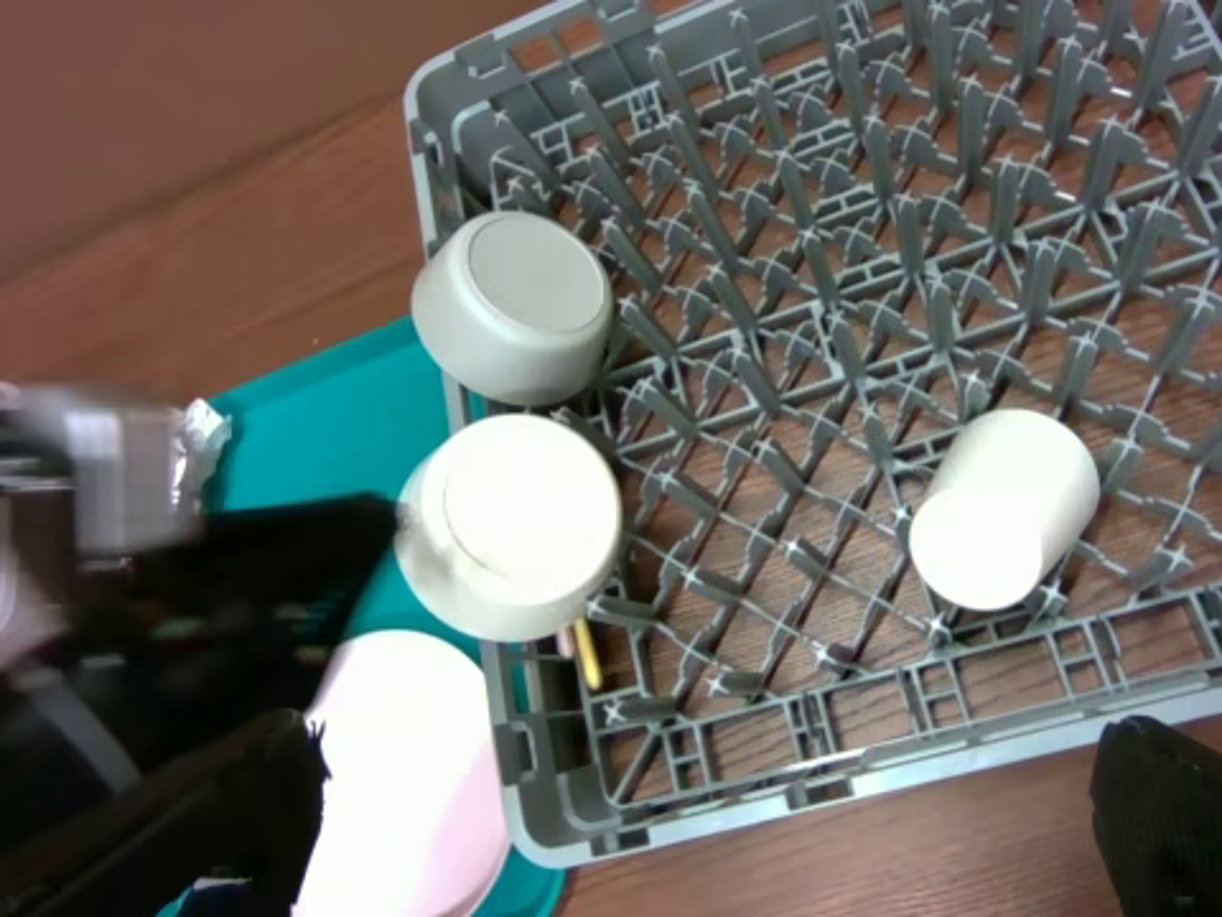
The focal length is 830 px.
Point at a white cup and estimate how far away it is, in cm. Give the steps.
Pixel: (1009, 500)
Opposite edges: (934, 477), (1071, 545)
Apparent span = √((1071 - 934)² + (545 - 477)²) = 153 px
Physical span ≈ 6.5 cm
Depth = focal length · physical span / apparent span = 830 · 6.5 / 153 = 35.3 cm
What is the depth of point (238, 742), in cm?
8.2
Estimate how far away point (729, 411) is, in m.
0.52
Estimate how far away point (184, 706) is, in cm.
23.6
